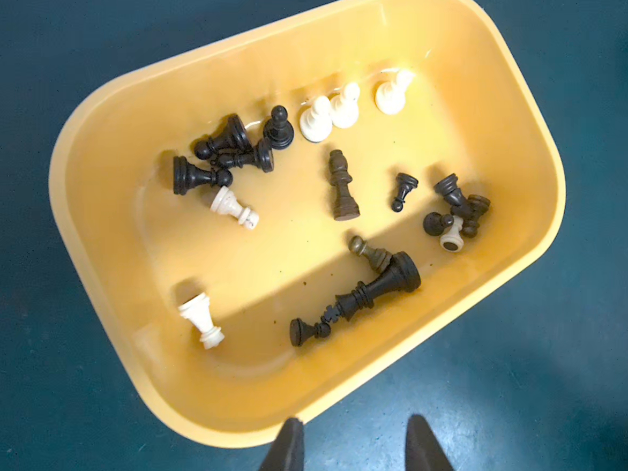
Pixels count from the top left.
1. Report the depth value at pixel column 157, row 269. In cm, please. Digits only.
21.5
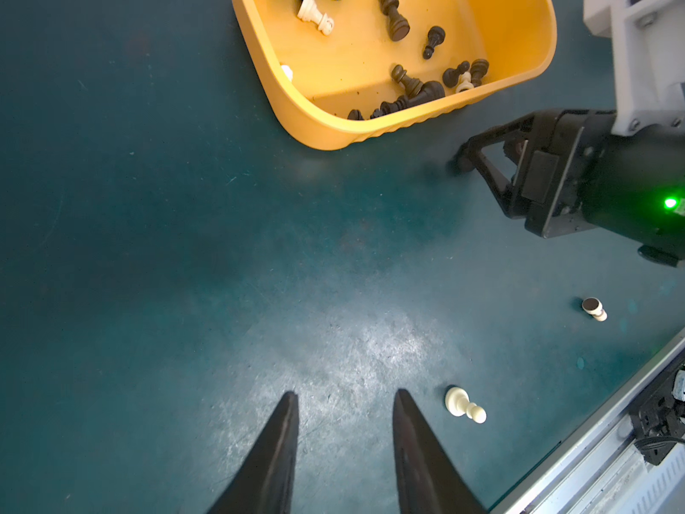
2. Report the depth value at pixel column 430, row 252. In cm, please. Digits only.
25.0
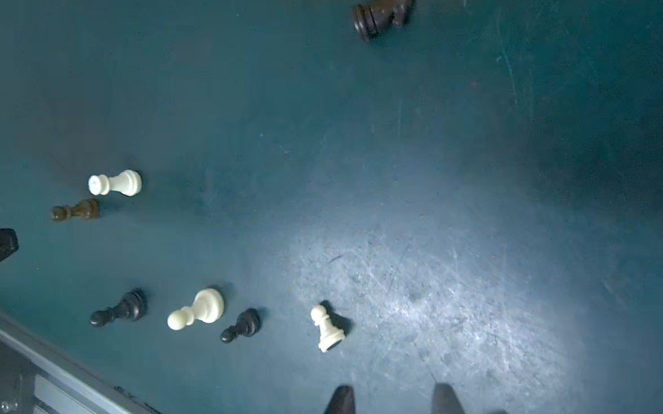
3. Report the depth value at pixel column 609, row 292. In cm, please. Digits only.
16.3
